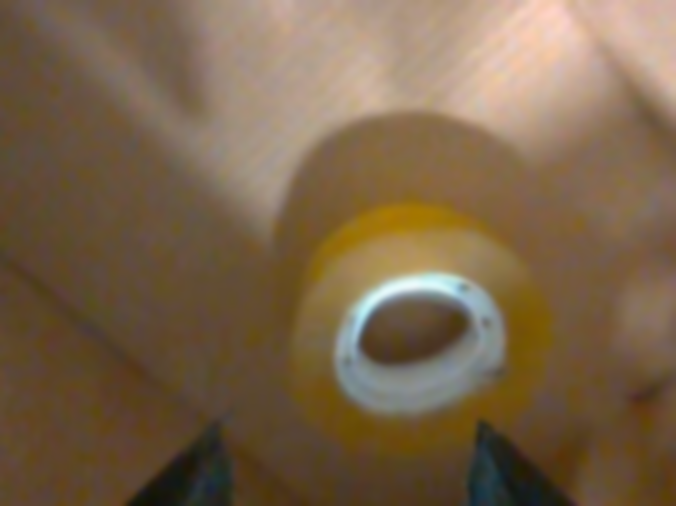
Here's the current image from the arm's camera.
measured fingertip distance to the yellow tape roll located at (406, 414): 54 millimetres
